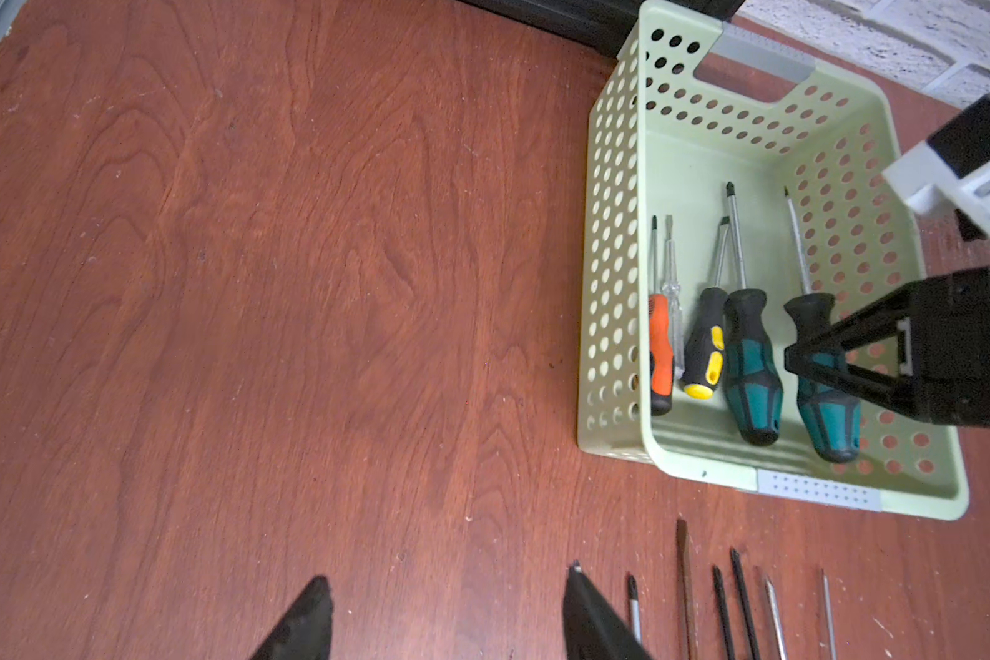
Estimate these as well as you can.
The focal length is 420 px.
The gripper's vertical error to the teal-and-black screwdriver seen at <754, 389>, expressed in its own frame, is 3 inches down.
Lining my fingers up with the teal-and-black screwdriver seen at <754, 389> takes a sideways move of 8 inches to the right.
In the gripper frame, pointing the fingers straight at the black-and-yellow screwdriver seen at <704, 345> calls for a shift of 7 inches to the right and 2 inches down.
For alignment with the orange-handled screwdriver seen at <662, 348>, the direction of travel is right.
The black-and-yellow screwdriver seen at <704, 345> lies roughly 11 inches from the fingertips.
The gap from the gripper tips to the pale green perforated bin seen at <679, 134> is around 16 inches.
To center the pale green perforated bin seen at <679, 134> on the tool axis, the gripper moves 8 inches to the right and 3 inches up.
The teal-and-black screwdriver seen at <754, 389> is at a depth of 12 inches.
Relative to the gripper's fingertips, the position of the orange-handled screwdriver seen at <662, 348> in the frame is higher.
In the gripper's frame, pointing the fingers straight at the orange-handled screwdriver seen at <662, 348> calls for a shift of 6 inches to the right and 2 inches down.
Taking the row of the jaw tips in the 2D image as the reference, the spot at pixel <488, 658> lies below it.
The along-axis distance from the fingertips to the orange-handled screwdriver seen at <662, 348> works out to 8 inches.
